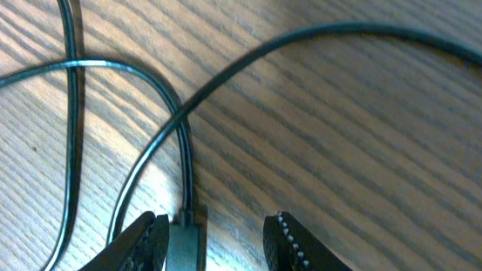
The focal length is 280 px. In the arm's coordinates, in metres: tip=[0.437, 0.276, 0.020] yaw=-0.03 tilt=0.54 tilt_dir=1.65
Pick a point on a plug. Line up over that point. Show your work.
Plug: at (186, 249)
Going straight down, the gripper lands at: (218, 211)
Offset right in the picture ≈ -0.013 m
Offset up in the picture ≈ -0.014 m
Picture right, in the arm's axes = (cos(yaw), sin(yaw)) = (cos(-0.03), sin(-0.03)) = (1.000, -0.030)
Picture up, in the arm's axes = (-sin(yaw), cos(yaw)) = (0.030, 1.000)
Move = offset right × picture right + offset up × picture up = -0.013 × (1.000, -0.030) + (-0.014) × (0.030, 1.000) = (-0.013, -0.014) m
Target = tip + move = (0.437, 0.276) + (-0.013, -0.014) = (0.424, 0.262) m
Distance to move = √((-0.013)² + (-0.014)²) = 0.019 m
Lined up before the move (within 0.02 m)? 0.019 < 0.02, so yes
